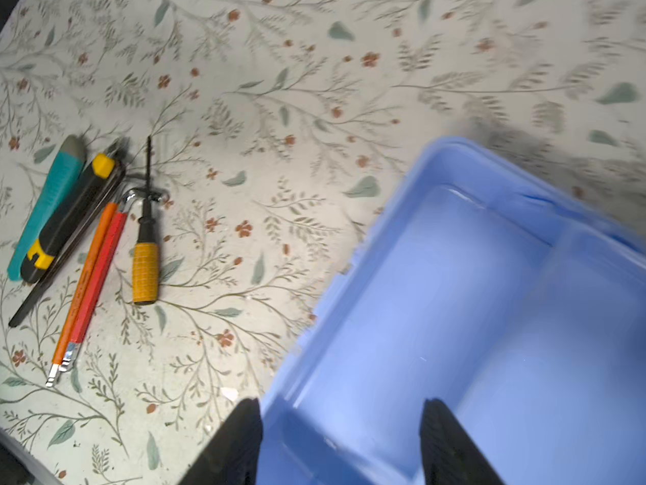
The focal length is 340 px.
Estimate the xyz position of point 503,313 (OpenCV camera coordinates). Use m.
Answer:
(0.144, 0.052, 0.268)

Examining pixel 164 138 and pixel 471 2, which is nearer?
pixel 471 2

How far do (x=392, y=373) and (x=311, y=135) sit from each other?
21.7 cm

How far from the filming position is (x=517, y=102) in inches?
11.41

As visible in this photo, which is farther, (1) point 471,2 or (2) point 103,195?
(2) point 103,195

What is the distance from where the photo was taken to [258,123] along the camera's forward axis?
0.35 metres

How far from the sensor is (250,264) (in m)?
0.33

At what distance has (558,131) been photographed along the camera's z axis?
278mm

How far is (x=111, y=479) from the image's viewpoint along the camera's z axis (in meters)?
0.33

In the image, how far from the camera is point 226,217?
346mm

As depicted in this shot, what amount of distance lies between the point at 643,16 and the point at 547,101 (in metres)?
0.11

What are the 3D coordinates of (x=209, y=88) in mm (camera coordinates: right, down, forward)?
(-124, -158, 376)

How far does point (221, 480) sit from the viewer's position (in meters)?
0.07

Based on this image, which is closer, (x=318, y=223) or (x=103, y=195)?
(x=318, y=223)

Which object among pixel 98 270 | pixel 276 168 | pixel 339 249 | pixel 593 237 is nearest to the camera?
pixel 593 237

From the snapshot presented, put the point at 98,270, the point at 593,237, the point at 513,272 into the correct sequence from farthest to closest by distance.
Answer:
the point at 98,270, the point at 513,272, the point at 593,237

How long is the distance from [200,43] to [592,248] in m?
0.41

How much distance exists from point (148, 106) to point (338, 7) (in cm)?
23.5

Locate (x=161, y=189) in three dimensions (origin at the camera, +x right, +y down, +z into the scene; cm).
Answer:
(-17.0, -5.3, 37.1)

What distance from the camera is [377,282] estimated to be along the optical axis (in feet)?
0.98

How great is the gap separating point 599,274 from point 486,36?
23.1 cm

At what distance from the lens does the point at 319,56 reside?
1.140 ft

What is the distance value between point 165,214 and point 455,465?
0.36 m
